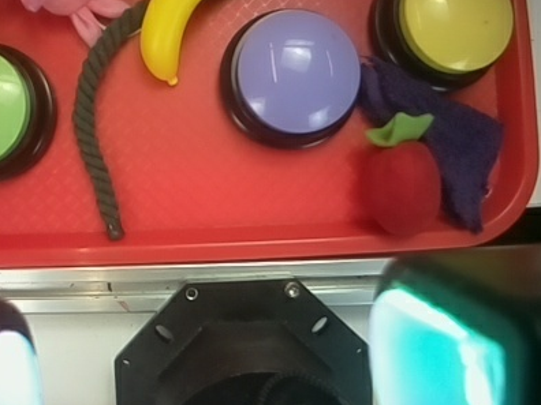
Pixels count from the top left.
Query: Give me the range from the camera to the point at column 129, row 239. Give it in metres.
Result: 0.264 metres
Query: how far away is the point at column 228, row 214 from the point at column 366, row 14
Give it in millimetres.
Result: 153 millimetres
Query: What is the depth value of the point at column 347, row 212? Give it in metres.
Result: 0.287 metres
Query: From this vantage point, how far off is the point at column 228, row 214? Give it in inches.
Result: 10.9 inches
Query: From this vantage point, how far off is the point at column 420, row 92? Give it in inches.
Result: 10.9 inches
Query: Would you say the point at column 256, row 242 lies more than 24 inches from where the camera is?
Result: no
